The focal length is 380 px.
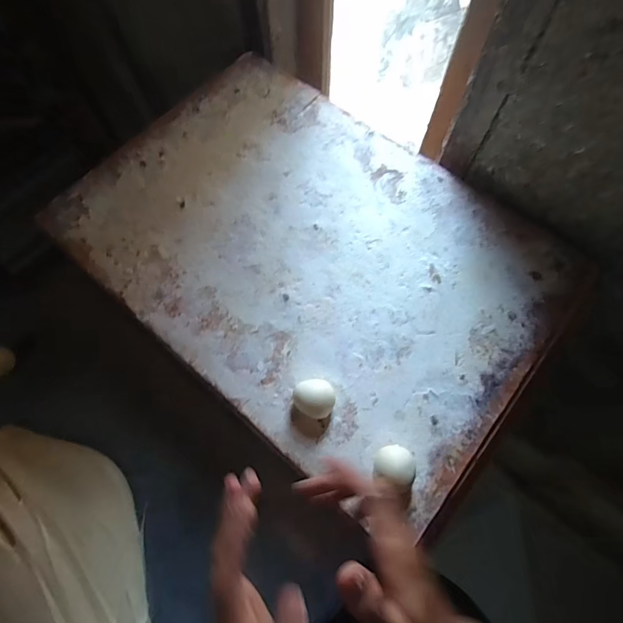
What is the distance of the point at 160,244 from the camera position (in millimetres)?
498

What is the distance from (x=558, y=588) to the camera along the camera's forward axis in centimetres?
118.8

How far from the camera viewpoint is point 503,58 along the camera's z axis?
0.410 metres

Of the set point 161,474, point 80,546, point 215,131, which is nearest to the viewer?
point 80,546

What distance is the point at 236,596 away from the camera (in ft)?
0.757

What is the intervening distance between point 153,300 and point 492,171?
1.553 ft

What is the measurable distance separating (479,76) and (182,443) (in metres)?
0.589

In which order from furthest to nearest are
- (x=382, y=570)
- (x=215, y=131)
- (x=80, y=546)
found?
(x=215, y=131) > (x=80, y=546) > (x=382, y=570)

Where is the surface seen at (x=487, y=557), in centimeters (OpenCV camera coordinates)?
(54.3, 76.2, 117.8)

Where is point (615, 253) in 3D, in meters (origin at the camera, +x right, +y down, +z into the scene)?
(0.391, -0.075, 0.490)

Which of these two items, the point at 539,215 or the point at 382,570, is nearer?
the point at 382,570

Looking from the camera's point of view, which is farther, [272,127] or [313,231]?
[272,127]

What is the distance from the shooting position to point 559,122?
42.4cm

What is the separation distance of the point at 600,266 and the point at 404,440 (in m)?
0.371

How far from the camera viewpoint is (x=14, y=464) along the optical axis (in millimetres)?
460

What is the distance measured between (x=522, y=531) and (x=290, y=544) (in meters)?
1.042

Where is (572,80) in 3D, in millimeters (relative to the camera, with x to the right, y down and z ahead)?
(264, -234, 386)

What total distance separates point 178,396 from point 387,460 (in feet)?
1.006

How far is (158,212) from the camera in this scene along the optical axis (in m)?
0.515

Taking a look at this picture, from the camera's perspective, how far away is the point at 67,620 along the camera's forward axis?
40.0 cm

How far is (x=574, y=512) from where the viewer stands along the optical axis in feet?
3.755

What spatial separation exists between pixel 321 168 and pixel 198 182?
0.571ft

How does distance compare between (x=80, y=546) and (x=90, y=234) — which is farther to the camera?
(x=90, y=234)
